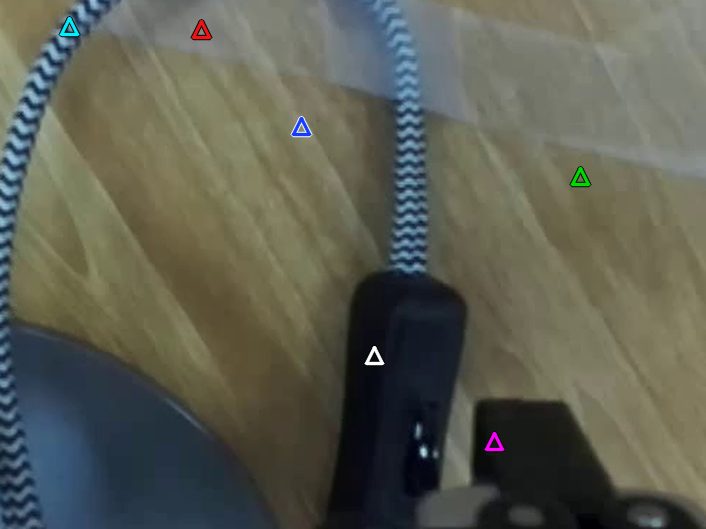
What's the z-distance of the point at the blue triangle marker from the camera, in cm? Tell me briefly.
Somewhere near 19.2 centimeters.

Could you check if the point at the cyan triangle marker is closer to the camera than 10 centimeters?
no

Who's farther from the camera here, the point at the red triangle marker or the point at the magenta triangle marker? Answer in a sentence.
It would be the point at the red triangle marker.

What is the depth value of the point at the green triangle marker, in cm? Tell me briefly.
Looks like 20.0 centimeters.

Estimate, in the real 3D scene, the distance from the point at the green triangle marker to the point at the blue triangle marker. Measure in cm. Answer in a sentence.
I get 5.3 centimeters.

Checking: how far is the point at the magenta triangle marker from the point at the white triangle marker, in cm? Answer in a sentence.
I get 4.0 centimeters.

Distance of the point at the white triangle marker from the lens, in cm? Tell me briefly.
Around 18.7 centimeters.

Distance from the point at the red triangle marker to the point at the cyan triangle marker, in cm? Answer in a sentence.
It's about 2.5 centimeters.

